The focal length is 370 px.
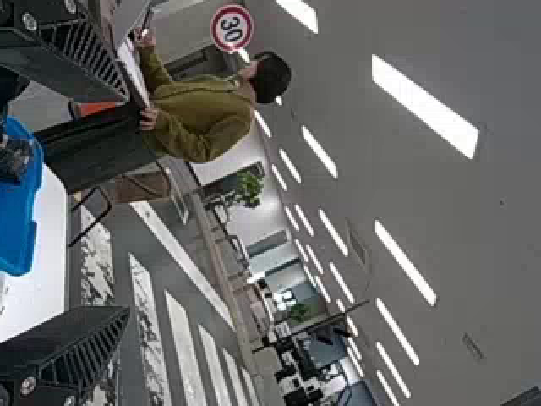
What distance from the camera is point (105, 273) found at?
2698mm

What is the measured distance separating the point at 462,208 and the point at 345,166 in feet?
7.818

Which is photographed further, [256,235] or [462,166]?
[256,235]

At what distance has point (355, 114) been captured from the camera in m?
4.240

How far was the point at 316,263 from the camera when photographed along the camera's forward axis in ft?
28.137

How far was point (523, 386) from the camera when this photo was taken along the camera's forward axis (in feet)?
10.718

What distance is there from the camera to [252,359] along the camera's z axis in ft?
22.124

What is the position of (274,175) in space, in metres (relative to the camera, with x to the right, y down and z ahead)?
(0.090, -0.643, 8.464)

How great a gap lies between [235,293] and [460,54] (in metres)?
6.640

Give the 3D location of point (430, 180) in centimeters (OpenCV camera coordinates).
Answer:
(144.1, -20.7, 333.7)

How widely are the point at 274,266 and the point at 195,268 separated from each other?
300.8 centimetres

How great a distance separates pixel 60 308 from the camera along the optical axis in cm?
66.8

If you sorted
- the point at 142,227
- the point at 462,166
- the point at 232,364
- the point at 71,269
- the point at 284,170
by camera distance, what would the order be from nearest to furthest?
the point at 71,269, the point at 462,166, the point at 142,227, the point at 232,364, the point at 284,170

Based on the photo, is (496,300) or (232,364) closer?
(496,300)

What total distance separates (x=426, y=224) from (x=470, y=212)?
0.796 metres

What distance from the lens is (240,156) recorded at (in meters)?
8.452

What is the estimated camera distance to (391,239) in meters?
4.760

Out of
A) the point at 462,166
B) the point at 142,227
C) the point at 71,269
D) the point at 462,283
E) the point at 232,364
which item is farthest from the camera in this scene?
the point at 232,364

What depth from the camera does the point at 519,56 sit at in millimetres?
1949

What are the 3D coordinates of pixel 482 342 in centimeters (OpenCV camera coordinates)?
(208.5, 137.4, 363.4)

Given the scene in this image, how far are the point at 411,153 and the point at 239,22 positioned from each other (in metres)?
2.169

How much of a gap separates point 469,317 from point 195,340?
291.3 centimetres

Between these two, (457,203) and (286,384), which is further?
(286,384)
